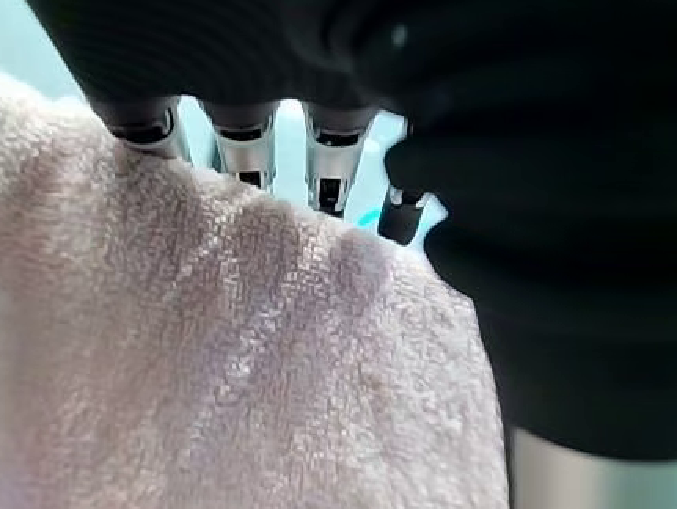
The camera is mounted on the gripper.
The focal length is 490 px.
Which of the two, pixel column 503, row 352 or pixel column 168, row 291, is further from the camera?
pixel column 168, row 291
quick q: pixel column 561, row 21 under 120mm from the cam?
yes
depth of pixel column 148, row 435
A rough figure will do.
roughly 125mm
Is pixel column 156, row 264 or pixel column 475, row 368 the nearer one?
pixel column 156, row 264
Estimate, in the real 3D scene, the distance from pixel column 168, row 291 to pixel column 113, row 195. A rough figure will do.
roughly 26mm
distance camera pixel column 113, row 195
A rough figure will do.
roughly 111mm
